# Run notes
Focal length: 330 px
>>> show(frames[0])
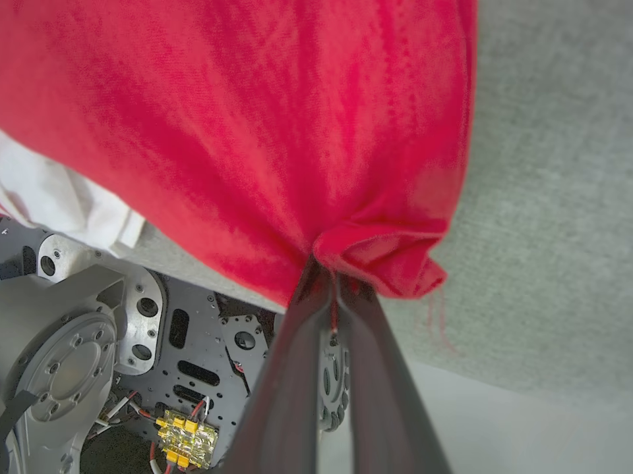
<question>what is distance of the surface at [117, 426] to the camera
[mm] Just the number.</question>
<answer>461</answer>
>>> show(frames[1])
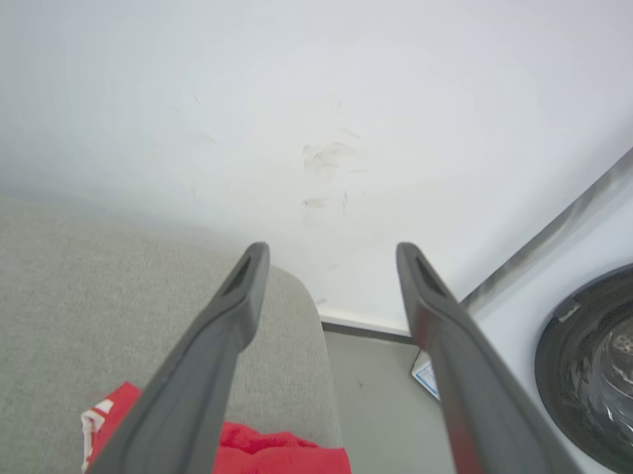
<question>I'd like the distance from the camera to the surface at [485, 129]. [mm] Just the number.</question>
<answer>552</answer>
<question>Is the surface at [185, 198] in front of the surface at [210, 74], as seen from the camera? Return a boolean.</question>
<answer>false</answer>
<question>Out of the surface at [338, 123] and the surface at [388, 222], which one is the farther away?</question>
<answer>surface at [388, 222]</answer>
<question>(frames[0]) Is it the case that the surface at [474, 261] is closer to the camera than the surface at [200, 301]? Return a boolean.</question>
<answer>true</answer>
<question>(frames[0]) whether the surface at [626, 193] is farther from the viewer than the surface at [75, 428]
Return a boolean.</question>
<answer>false</answer>
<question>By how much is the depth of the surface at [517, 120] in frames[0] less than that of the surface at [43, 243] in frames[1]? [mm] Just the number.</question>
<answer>247</answer>
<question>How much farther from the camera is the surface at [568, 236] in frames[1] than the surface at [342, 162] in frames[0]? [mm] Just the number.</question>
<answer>570</answer>
